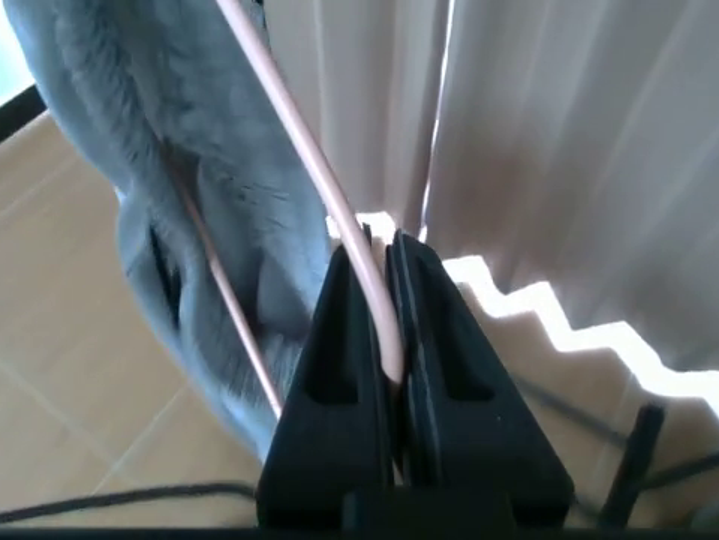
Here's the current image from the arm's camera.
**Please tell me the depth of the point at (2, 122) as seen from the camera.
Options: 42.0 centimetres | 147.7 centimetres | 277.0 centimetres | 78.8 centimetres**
147.7 centimetres

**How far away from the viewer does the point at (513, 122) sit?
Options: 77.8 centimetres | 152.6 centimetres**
77.8 centimetres

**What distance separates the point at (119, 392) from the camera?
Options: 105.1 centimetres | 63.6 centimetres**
105.1 centimetres

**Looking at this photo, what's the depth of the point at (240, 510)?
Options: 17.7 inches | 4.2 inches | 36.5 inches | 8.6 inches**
36.5 inches

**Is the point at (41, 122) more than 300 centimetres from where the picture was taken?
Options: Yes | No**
No

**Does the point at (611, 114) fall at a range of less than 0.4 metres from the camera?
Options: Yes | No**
No

